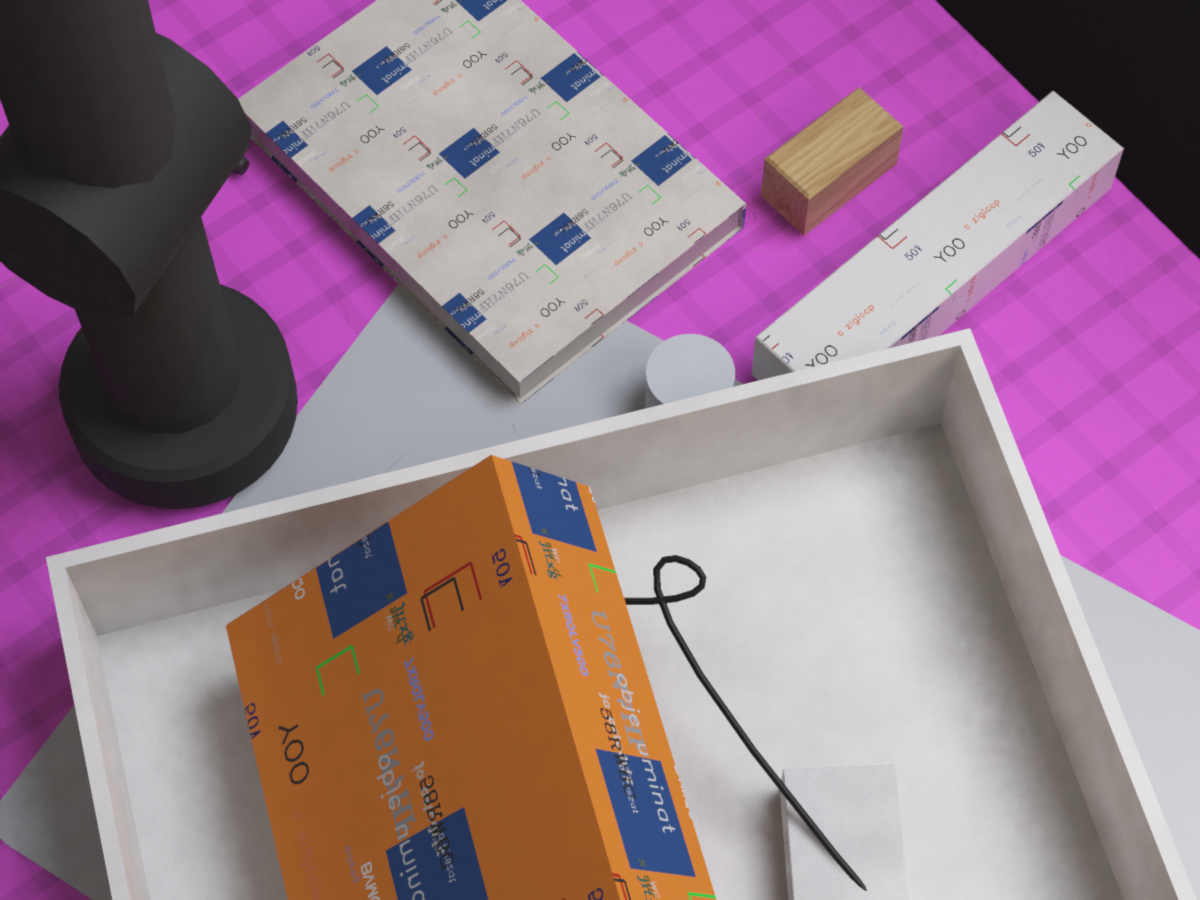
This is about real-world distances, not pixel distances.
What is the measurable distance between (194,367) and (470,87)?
0.739 ft

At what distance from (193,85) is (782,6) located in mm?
395

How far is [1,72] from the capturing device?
871 millimetres

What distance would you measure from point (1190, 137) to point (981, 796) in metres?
0.481

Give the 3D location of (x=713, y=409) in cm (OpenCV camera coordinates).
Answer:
(4.8, -1.7, 106.1)

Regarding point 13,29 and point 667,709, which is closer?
point 13,29

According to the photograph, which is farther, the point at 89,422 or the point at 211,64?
the point at 211,64

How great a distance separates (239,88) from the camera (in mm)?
1226

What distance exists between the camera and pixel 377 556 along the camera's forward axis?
3.264 ft

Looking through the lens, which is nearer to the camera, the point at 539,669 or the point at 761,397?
the point at 539,669

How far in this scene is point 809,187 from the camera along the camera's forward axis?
3.797 ft

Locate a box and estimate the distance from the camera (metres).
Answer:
(950, 244), 1.140 metres

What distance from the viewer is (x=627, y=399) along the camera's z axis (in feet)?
3.758

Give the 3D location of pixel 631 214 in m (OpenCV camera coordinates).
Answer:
(0.015, -0.109, 1.165)

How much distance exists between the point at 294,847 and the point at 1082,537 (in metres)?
0.376

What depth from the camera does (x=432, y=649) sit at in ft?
3.173

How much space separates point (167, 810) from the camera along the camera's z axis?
105.4cm

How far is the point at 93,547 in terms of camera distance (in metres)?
1.030
